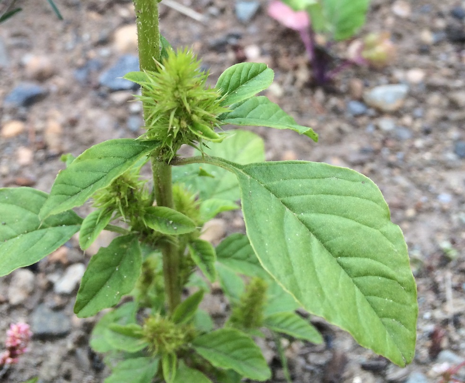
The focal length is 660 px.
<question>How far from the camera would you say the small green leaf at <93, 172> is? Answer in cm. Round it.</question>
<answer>15 centimeters from the camera.</answer>
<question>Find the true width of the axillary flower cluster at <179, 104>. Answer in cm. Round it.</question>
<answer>Approximately 2 centimeters.</answer>
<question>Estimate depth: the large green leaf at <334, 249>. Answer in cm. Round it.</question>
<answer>The depth is 15 centimeters.</answer>
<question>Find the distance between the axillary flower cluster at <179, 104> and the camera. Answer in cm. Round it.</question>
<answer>15 centimeters, roughly.</answer>
